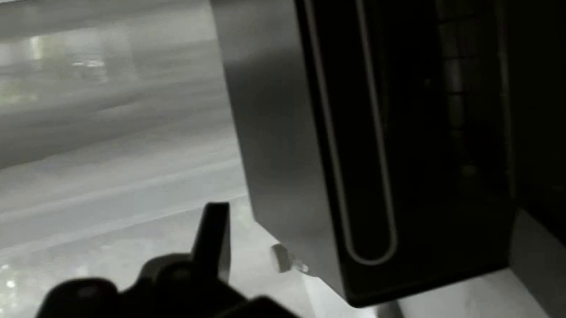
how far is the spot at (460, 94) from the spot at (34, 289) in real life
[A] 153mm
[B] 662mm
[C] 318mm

B

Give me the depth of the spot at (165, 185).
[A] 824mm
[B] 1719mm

A

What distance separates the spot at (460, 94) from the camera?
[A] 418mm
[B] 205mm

A

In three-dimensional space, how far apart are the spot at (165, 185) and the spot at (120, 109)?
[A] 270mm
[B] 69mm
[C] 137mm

C

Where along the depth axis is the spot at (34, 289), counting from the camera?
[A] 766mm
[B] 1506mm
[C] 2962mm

A

